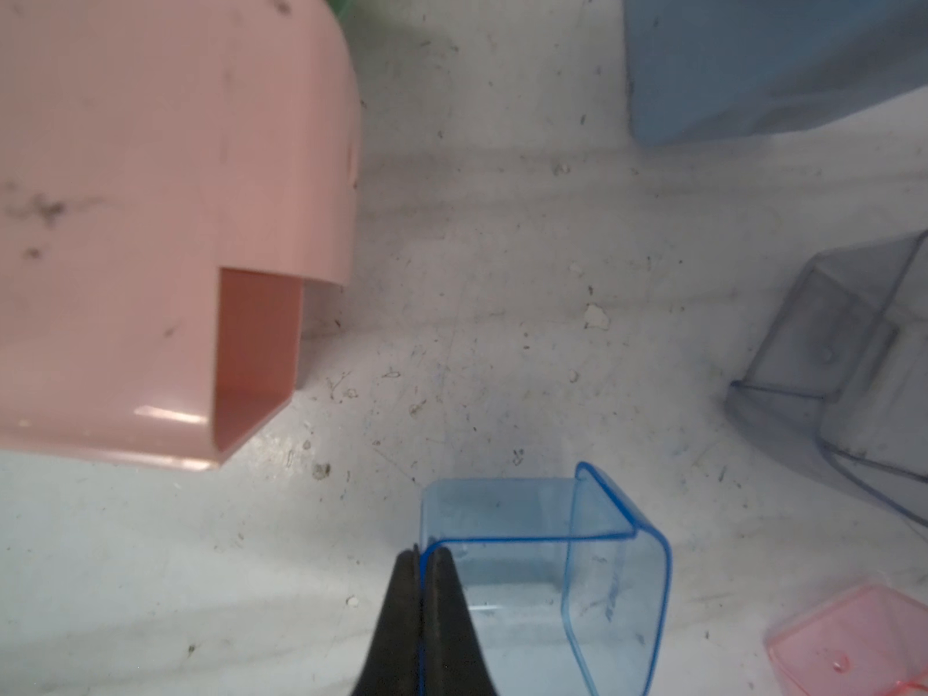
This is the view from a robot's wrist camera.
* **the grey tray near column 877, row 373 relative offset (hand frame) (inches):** 6 to the right; 1 up; 2 forward
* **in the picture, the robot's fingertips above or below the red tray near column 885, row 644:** above
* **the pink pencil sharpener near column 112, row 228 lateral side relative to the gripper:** left
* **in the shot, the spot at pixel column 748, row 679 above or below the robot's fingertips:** below
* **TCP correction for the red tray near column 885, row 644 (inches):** 7 to the right; 3 down
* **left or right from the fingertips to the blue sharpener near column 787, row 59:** right
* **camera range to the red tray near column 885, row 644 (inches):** 6
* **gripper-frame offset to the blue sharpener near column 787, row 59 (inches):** 2 to the right; 4 up; 1 forward
